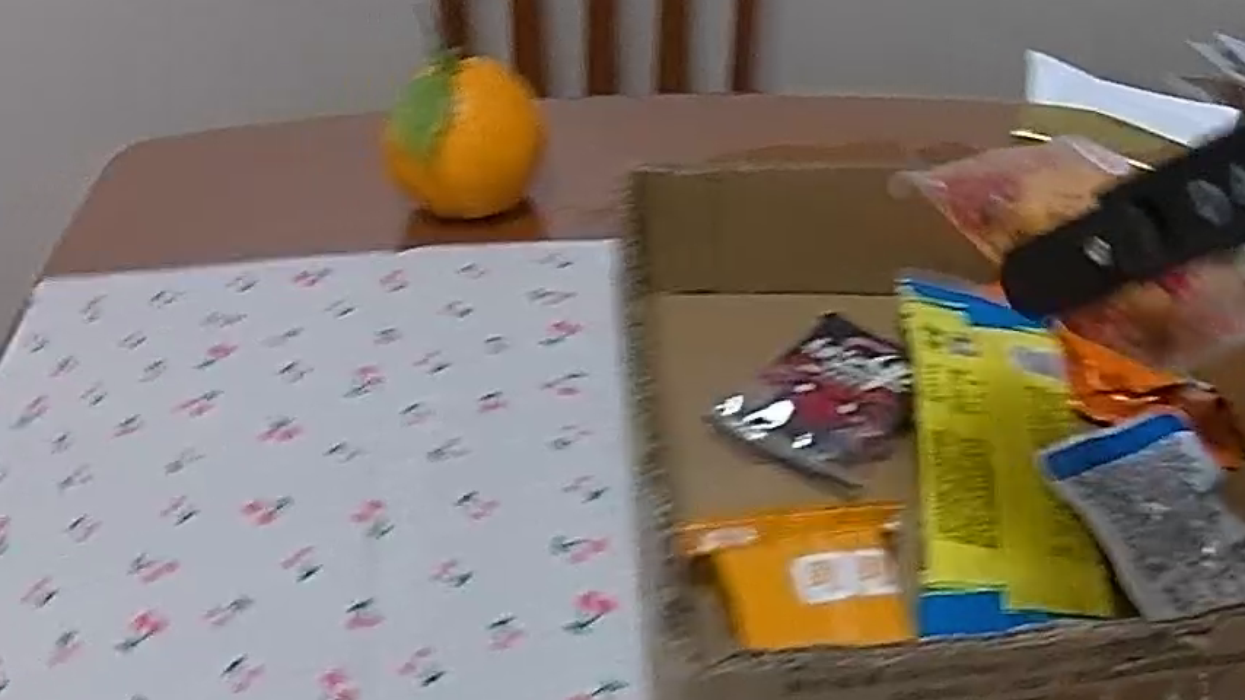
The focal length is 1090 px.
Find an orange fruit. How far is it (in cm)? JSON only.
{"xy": [461, 130], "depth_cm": 48.5}
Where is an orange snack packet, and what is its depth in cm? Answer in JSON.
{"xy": [802, 576], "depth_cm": 29.7}
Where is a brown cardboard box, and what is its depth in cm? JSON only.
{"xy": [745, 248], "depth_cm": 43.8}
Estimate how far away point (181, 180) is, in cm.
57.3
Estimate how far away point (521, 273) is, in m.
0.49
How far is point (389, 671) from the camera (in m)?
0.33
